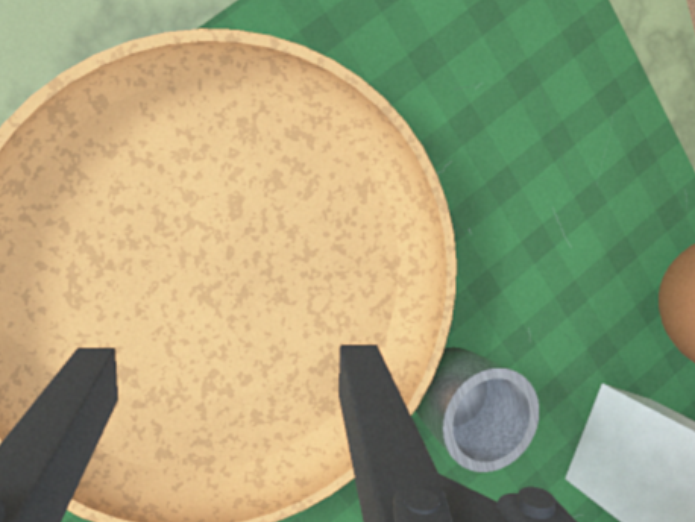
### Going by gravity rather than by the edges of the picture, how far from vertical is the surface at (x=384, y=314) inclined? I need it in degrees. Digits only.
89

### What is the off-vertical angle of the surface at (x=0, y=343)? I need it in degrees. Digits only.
57

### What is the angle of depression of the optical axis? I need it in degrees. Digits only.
67

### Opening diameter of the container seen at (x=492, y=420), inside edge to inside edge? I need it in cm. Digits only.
3

